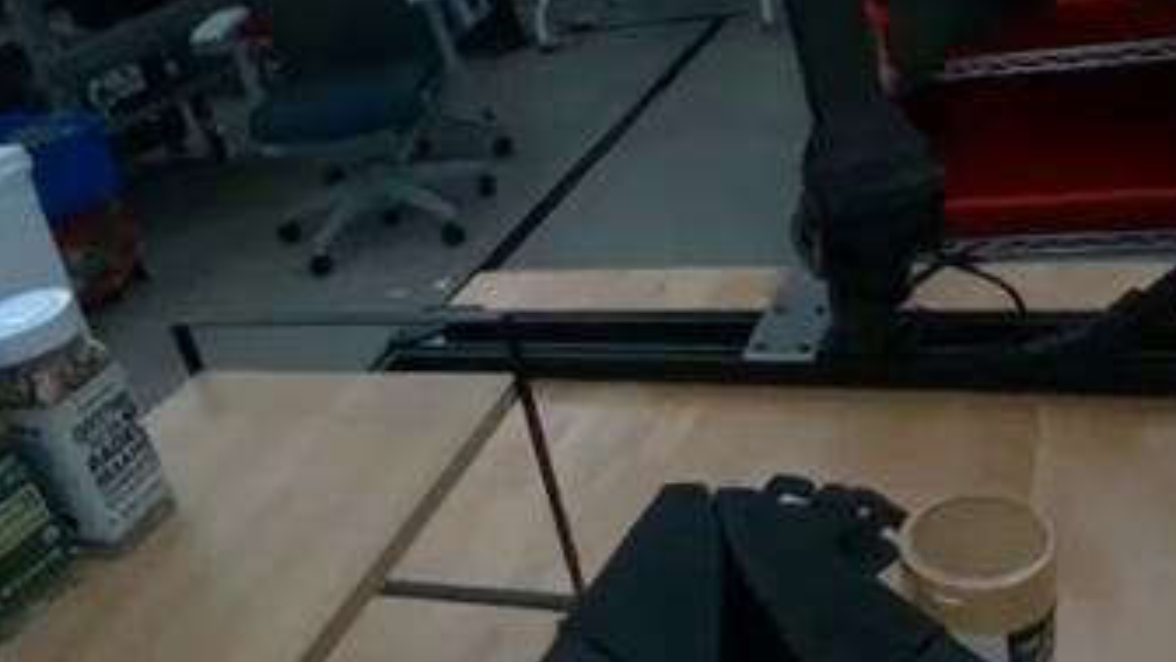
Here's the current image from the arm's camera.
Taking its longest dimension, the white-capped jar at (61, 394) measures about 110 mm.
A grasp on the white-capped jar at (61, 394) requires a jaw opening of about 48 mm.
